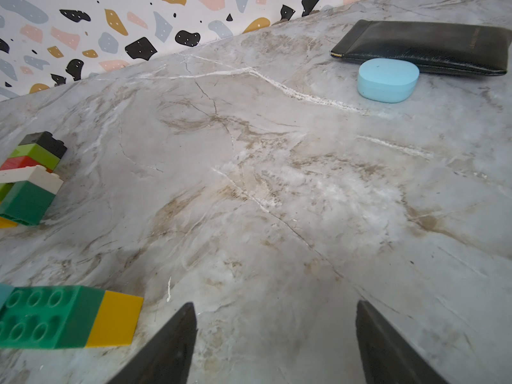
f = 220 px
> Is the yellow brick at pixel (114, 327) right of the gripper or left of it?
left
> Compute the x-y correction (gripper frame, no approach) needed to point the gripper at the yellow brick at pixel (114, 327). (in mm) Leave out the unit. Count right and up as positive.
(-118, -63)
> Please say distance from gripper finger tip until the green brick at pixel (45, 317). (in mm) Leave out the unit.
144
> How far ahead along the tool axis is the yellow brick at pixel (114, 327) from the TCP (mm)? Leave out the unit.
34
